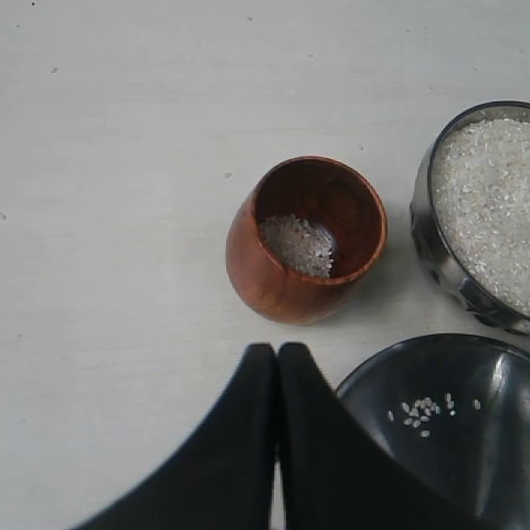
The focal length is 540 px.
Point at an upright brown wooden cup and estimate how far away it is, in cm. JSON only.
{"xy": [287, 282], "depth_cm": 23.9}
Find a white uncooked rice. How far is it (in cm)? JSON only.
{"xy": [525, 220], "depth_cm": 30.2}
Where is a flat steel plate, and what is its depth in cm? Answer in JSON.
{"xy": [513, 465], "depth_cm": 30.2}
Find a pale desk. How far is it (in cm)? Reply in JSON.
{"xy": [84, 220], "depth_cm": 30.6}
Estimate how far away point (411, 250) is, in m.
0.345
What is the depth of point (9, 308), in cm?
27.9
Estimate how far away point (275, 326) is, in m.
0.306
